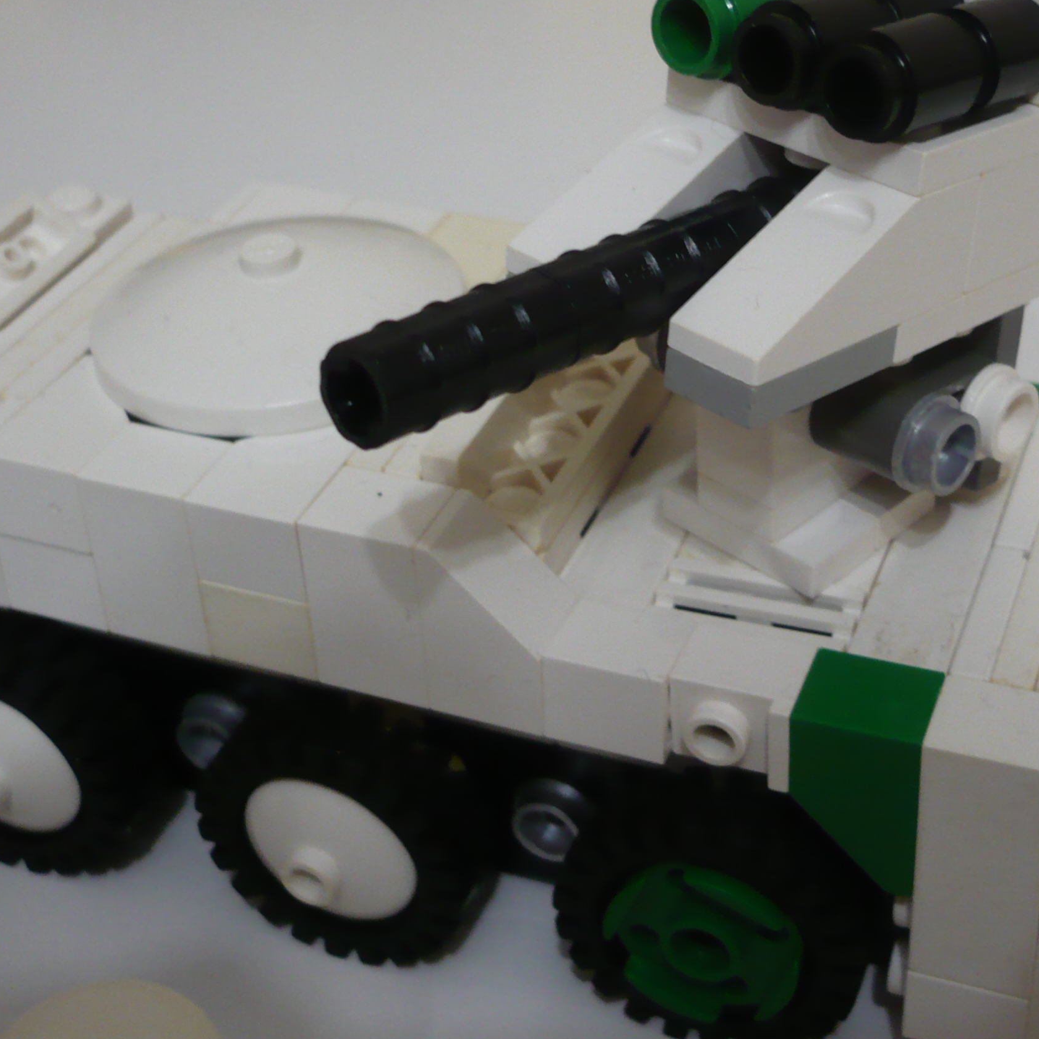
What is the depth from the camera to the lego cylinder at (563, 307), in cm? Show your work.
Opposite edges: (318, 371), (808, 178)
Actual size across the view ≈ 3.6 cm
Size in the image = √((808 − 318)² + (371 − 178)²) = 527 px
Focal length ≈ 1920 px
Depth = focal length × actual size ÷ size in the image = 1920 × 3.6 ÷ 527 = 13.1 cm
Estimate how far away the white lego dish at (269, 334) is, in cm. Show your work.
Opposite edges: (91, 329), (463, 289)
Actual size across the view ≈ 3.2 cm
Size in the image = √((463 − 91)² + (329 − 289)²) = 374 px
Depth = focal length × actual size ÷ size in the image = 1920 × 3.2 ÷ 374 = 16.4 cm
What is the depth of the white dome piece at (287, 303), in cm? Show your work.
Opposite edges: (92, 321), (463, 290)
Actual size across the view ≈ 3.2 cm
Size in the image = √((463 − 92)² + (321 − 290)²) = 372 px
Depth = focal length × actual size ÷ size in the image = 1920 × 3.2 ÷ 372 = 16.5 cm
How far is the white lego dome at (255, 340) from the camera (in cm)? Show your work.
Opposite edges: (91, 326), (464, 289)
Actual size across the view ≈ 3.2 cm
Size in the image = √((464 − 91)² + (326 − 289)²) = 375 px
Depth = focal length × actual size ÷ size in the image = 1920 × 3.2 ÷ 375 = 16.4 cm
